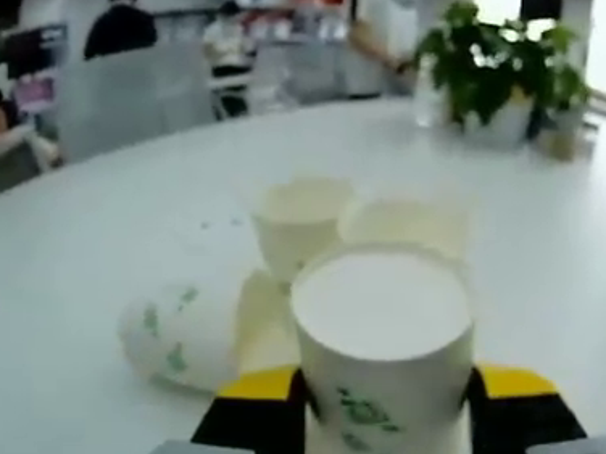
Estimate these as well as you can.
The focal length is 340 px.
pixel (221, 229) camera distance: 14.4 inches
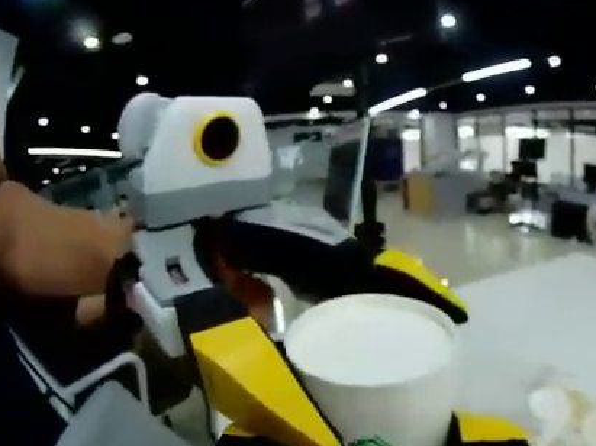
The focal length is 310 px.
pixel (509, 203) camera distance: 170.7 inches
